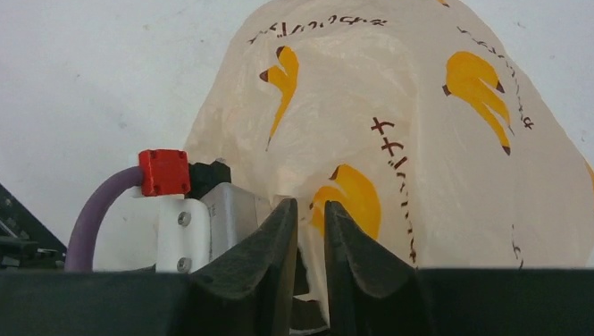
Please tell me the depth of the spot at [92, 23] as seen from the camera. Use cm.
About 47.2 cm.

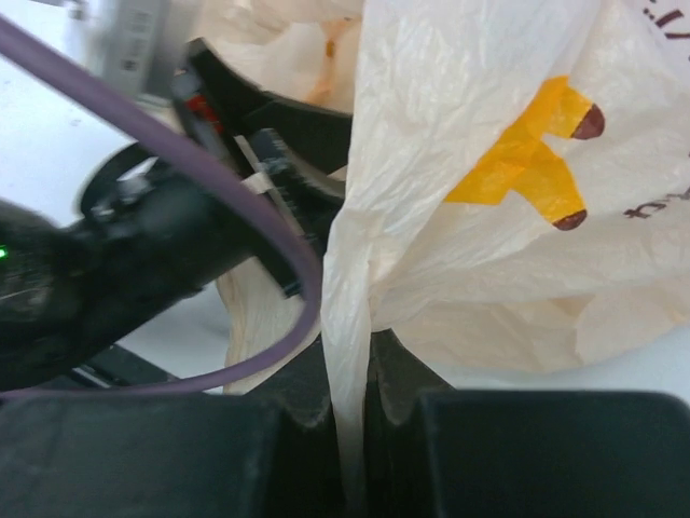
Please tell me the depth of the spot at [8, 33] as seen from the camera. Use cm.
About 11.6 cm.

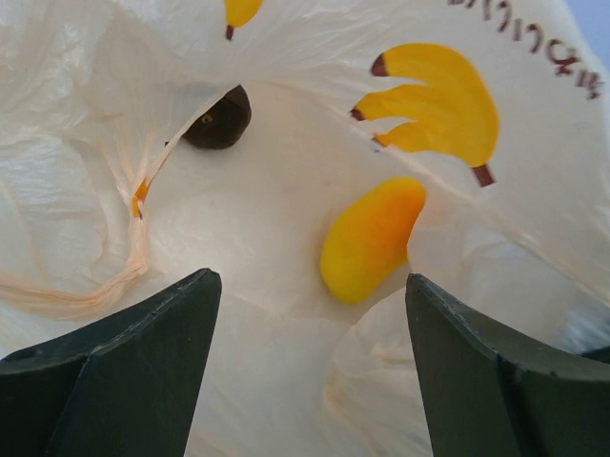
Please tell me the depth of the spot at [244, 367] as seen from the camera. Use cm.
About 25.3 cm.

